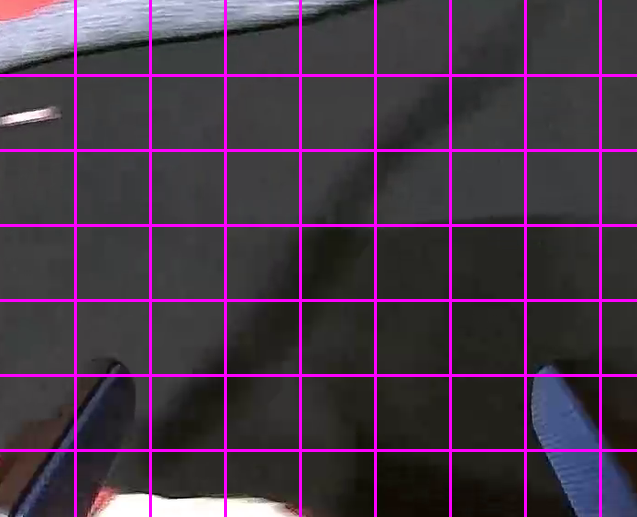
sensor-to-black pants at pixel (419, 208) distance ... 176mm
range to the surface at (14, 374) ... 200mm
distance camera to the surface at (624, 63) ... 160mm
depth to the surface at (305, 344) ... 178mm
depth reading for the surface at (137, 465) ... 184mm
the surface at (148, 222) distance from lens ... 202mm
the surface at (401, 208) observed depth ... 178mm
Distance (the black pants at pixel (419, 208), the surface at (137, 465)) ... 131mm
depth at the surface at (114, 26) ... 205mm
